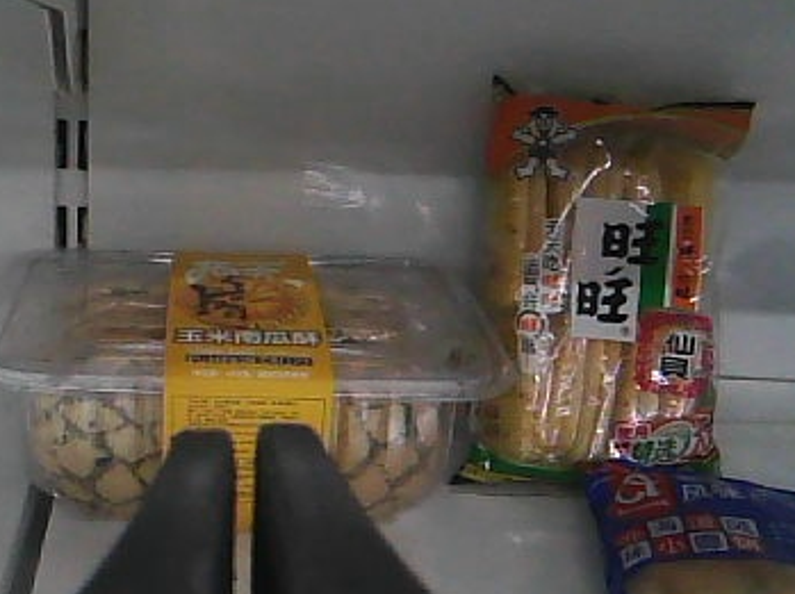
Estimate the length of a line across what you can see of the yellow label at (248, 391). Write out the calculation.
True span ≈ 7.1 cm
Edge pixels: (165, 391), (333, 391)
Span in pixels = 333 - 165 = 168 px
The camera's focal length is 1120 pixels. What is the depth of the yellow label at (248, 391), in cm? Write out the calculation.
Distance from the camera = focal length * true span / span in pixels = 1120 * 7.1 / 168 = 47.3 cm
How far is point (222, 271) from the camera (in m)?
0.574
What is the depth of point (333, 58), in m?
0.585
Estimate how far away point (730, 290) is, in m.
0.625
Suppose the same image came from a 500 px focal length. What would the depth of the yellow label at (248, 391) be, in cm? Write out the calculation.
Distance from the camera = focal length * true span / span in pixels = 500 * 7.1 / 168 = 21.1 cm
